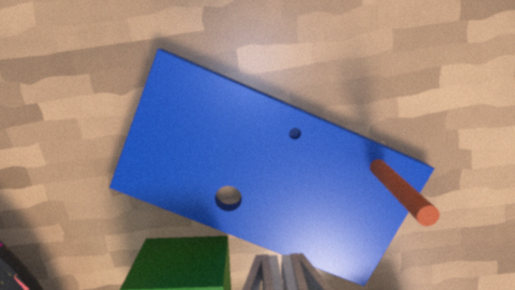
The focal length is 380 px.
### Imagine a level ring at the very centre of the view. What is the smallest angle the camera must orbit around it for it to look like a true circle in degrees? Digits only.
15

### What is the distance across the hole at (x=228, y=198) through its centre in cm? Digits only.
1.3

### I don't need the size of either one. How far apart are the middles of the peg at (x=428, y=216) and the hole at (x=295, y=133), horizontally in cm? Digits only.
4.3

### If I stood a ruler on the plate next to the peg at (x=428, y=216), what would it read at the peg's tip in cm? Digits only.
5.3

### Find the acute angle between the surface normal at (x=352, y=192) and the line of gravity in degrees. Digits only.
0

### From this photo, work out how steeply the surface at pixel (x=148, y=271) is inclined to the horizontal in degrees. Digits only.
90

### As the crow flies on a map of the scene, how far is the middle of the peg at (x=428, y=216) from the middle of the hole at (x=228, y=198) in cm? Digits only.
7.3

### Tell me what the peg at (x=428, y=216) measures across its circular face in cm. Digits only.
0.8

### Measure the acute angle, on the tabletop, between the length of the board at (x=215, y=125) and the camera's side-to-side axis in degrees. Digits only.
24

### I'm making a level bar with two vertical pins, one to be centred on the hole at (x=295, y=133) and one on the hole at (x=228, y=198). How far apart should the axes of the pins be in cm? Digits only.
4.5

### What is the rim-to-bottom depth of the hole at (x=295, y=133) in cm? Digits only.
0.5

